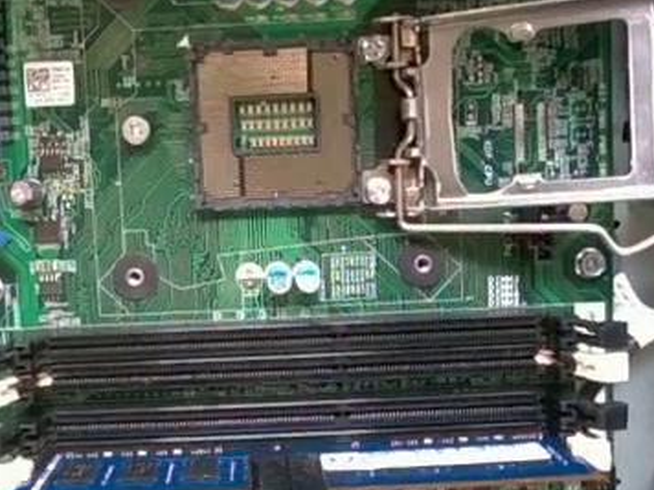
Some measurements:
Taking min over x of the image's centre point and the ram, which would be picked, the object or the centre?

the object

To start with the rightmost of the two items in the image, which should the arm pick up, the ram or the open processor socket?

the open processor socket

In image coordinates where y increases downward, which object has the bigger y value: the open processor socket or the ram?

the ram

